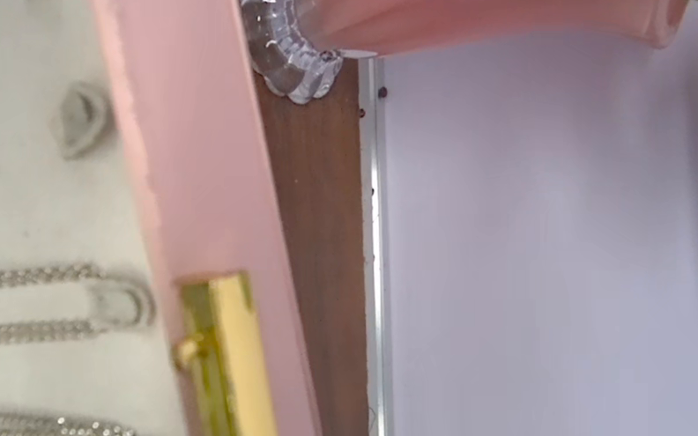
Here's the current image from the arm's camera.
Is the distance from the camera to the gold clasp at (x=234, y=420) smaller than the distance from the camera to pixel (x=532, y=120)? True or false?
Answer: true
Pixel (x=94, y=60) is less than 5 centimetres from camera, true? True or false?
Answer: false
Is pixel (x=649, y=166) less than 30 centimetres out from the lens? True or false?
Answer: false
